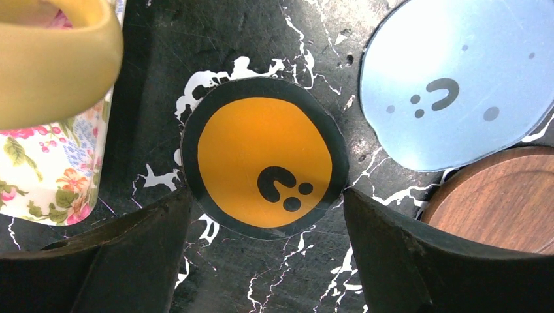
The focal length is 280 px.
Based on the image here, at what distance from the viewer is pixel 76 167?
139mm

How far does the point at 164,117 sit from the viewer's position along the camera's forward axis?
13.0 centimetres

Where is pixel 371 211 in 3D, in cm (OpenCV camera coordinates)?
(3.8, 2.0, 10.9)

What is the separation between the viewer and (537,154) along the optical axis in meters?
0.133

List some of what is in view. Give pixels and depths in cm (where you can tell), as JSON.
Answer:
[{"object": "yellow cup", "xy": [52, 59]}, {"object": "pale blue coaster", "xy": [457, 91], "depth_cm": 12.4}, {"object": "dark brown wooden coaster", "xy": [503, 202], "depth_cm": 14.7}, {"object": "floral rectangular tray", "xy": [52, 169], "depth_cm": 13.9}]

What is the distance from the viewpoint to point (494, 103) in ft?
0.416

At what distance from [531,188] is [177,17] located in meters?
0.187

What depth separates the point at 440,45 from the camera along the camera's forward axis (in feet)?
0.378

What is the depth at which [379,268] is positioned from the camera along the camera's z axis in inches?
3.99

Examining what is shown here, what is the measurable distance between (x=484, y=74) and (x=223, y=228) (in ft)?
0.486

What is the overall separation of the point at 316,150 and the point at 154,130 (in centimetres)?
7.7

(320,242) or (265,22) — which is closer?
(265,22)

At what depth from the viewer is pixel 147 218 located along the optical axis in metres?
0.098

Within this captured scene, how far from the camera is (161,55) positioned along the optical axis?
0.385ft

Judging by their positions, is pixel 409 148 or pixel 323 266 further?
pixel 323 266

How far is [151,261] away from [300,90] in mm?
89

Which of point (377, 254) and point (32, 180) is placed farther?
point (32, 180)

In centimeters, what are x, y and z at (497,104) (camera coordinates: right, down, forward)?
(10.3, -2.5, 12.7)
